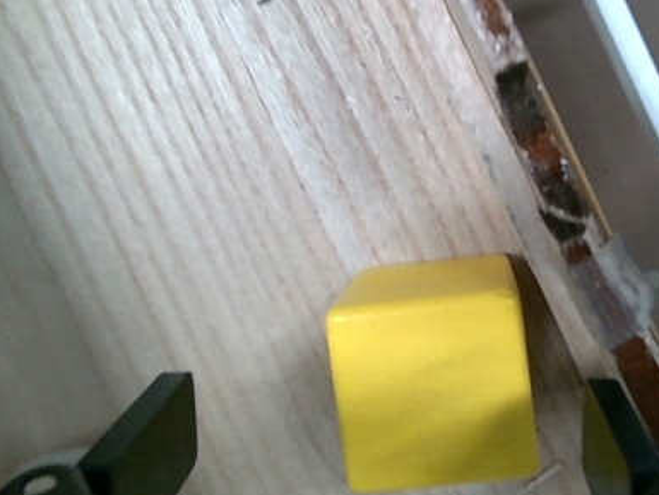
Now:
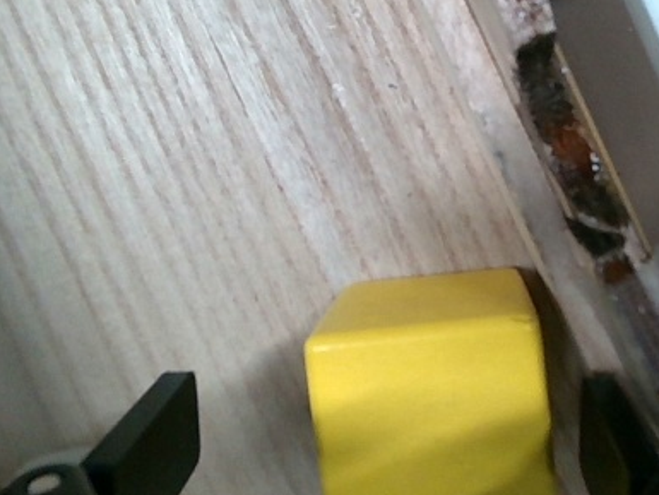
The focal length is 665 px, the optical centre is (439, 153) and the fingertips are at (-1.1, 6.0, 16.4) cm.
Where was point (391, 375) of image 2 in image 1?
[397, 341]
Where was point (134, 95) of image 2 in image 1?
[175, 107]
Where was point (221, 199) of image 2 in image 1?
[251, 196]
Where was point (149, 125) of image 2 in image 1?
[189, 133]
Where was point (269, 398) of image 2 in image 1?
[294, 368]
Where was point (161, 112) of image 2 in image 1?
[199, 121]
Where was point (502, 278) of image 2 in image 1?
[493, 262]
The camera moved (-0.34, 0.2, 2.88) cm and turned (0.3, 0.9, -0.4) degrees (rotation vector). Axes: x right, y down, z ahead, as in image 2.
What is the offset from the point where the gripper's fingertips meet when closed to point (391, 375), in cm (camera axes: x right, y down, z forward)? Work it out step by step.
Match in image 1: (397, 341)
Lens distortion: small
Corrected for the turn = (397, 341) rotated by (-0.3, -0.9, 0.4) degrees = (385, 345)
Parallax in y = 345 − 375 = -30 px
Pixels from centre = 345 − 153 = 192 px
Depth = (focal length × move down − pixels from centre × move ahead) / parallax = (665 × 0.2 − 192 × 2.88) / (-30) = (133 − 552.96) / (-30) = -419.96 / (-30) = 14.0 cm
Right of the camera = (x − centre x) × depth / focal length = (391 − 439) × 14.0 / 665 = -1.0 cm
Down from the camera = (y − centre y) × depth / focal length = (375 − 153) × 14.0 / 665 = 4.7 cm
Offset = (right, down, depth) − fingertips = (-1.0, 4.7, 14.0) − (-1.1, 6.0, 16.4) = (0.1, -1.3, -2.4) cm
If I closed now, would that point be between the fingertips? maybe
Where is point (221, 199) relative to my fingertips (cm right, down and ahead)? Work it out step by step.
Match in image 1: (251, 196)
Lens distortion: small
Corrected for the turn = (251, 196) rotated by (-0.3, -0.9, 0.4) degrees = (239, 198)
Parallax in x = 239 − 221 = 18 px
Pixels from centre = 239 − 439 = -200 px
Depth = (focal length × move right − pixels from centre × move ahead) / parallax = (665 × (-0.34) − (-200) × 2.88) / 18 = (-226.1 − (-576)) / 18 = 349.9 / 18 = 19.4 cm
Right of the camera = (x − centre x) × depth / focal length = (221 − 439) × 19.4 / 665 = -6.4 cm
Down from the camera = (y − centre y) × depth / focal length = (199 − 153) × 19.4 / 665 = 1.3 cm
Offset = (right, down, depth) − fingertips = (-6.4, 1.3, 19.4) − (-1.1, 6.0, 16.4) = (-5.3, -4.7, 3.0) cm
If I closed now, would that point be between the fingertips? no
